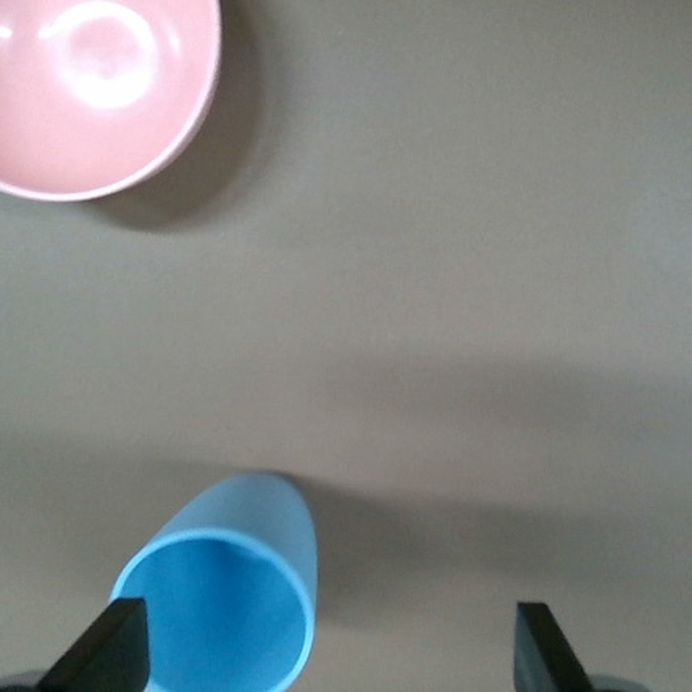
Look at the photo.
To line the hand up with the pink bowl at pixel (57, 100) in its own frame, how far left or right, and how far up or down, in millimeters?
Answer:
Left by 139 millimeters; up by 179 millimeters
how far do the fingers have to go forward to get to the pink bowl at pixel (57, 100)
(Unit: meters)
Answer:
About 0.150 meters
